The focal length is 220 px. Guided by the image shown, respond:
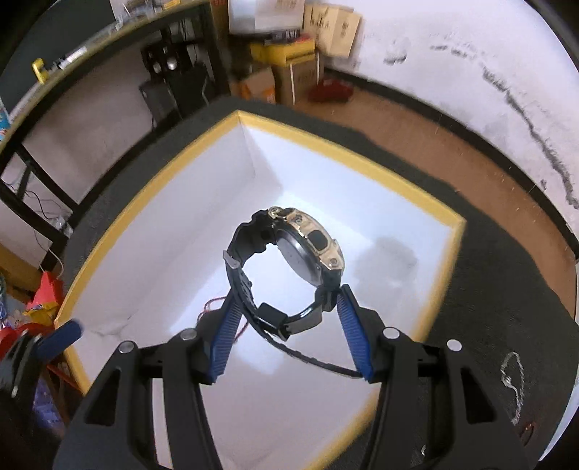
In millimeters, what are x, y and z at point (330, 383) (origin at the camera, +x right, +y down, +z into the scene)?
(39, 144, 183)

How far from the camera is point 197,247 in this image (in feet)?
0.847

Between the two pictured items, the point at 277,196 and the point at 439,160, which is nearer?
the point at 277,196

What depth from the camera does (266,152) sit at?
238 mm

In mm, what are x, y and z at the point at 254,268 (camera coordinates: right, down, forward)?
(-41, 35, 243)

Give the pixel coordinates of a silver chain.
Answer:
(511,379)

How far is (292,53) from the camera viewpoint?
32.52 inches

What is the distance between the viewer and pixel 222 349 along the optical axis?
0.078 meters

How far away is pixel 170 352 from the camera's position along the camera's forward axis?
0.063 metres

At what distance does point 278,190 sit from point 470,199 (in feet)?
3.341

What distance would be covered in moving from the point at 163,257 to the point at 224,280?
0.081 m

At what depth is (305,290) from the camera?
0.228 meters

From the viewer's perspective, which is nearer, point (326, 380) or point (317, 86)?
point (326, 380)

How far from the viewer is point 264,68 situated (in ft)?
2.888

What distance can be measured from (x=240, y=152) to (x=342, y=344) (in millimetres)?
242

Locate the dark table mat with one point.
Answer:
(507, 289)

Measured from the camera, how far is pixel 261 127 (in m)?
0.208

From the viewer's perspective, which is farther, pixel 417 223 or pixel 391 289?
pixel 391 289

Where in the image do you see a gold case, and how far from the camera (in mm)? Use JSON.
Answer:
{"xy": [310, 233], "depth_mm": 104}

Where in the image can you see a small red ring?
(526, 430)

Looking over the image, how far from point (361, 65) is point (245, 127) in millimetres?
1396
